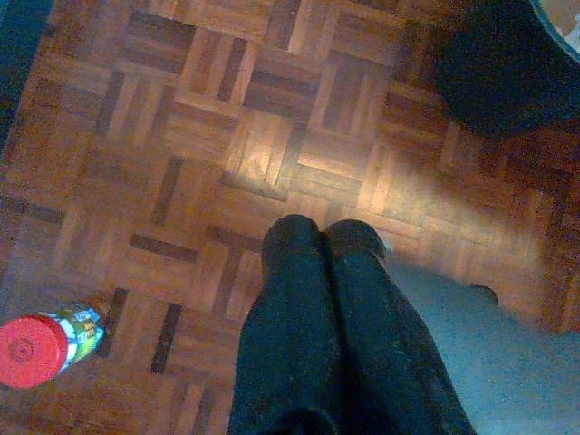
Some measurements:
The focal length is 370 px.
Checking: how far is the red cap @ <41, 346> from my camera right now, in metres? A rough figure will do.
0.51
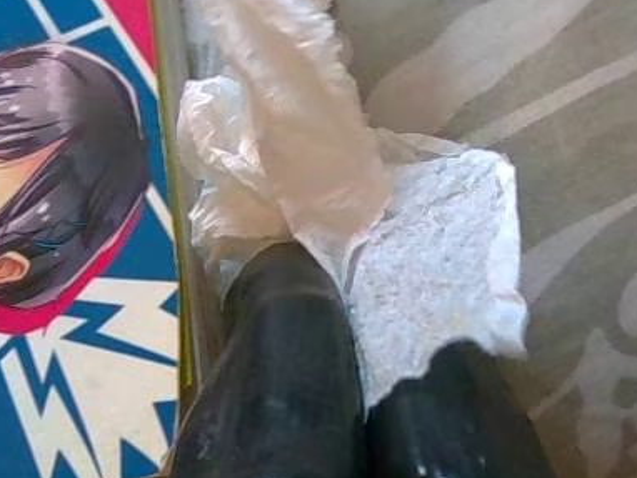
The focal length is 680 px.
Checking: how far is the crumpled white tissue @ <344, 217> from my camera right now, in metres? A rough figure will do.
0.09
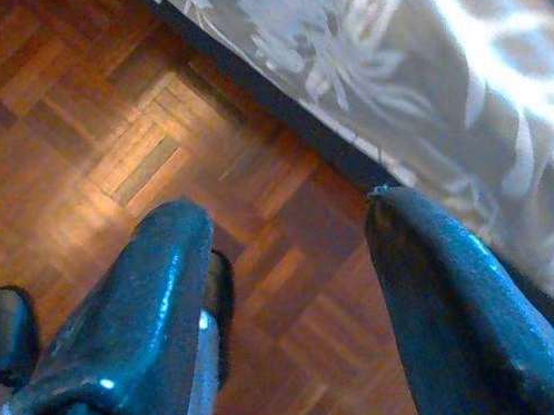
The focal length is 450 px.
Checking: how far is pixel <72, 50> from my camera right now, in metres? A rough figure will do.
0.67
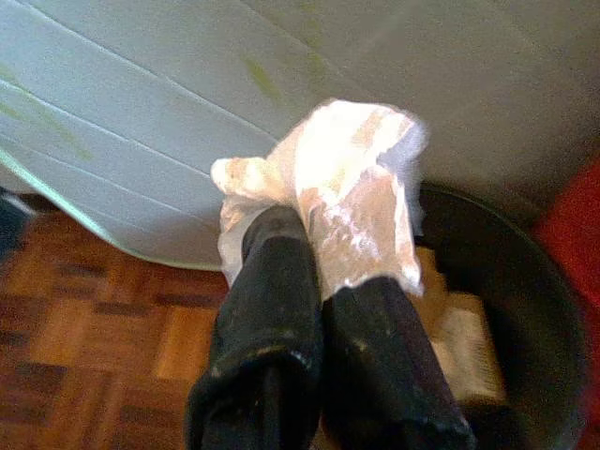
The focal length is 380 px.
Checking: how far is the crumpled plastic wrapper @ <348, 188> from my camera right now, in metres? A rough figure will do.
0.08
